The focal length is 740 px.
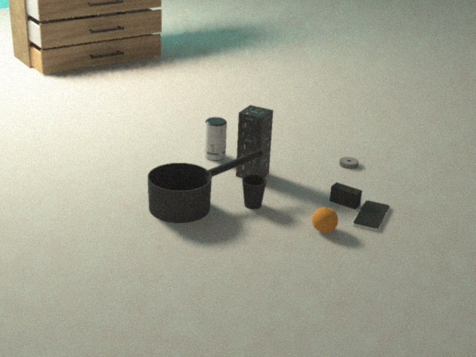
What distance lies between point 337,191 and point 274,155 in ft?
1.14

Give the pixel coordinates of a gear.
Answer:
[349, 163]

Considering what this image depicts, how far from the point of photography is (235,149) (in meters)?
2.36

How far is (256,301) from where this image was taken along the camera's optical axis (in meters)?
1.64

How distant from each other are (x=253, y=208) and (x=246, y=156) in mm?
147

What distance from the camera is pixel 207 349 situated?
148.8 centimetres

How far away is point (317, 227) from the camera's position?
189.5 cm

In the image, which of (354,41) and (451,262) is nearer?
(451,262)

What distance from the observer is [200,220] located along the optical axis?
1.95m

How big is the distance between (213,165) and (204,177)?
0.766 feet

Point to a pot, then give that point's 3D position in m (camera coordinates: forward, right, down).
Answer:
(186, 179), at (2.055, -0.143, 0.003)

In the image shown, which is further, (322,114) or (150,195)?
(322,114)

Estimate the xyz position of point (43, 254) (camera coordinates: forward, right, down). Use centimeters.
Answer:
(177.1, -46.5, 18.2)

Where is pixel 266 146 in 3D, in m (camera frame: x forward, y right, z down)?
(2.146, 0.083, -0.094)

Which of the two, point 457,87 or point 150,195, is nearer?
point 150,195

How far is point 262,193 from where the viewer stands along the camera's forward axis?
1998 mm

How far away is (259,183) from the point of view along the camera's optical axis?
202.8 centimetres

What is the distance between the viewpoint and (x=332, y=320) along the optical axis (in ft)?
5.21

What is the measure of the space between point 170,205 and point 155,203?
0.05 m
